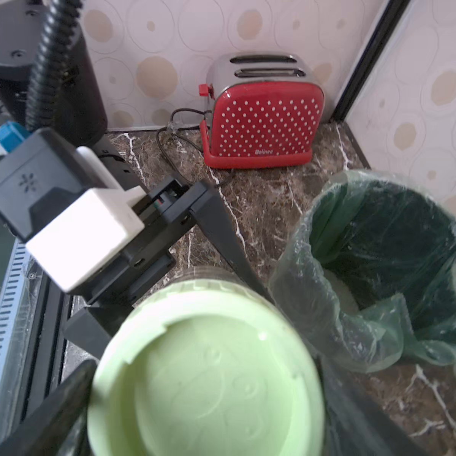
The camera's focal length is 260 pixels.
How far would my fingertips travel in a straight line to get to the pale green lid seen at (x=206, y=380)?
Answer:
~0.006 m
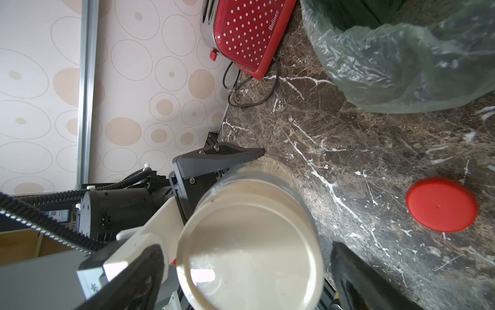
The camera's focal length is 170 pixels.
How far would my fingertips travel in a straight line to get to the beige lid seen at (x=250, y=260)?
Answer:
~0.005 m
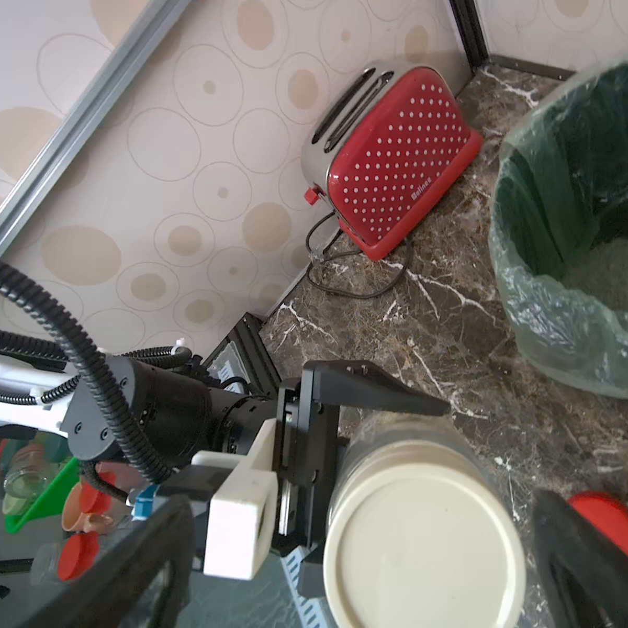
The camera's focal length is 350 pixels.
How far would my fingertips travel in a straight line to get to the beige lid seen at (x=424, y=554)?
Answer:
~0.068 m
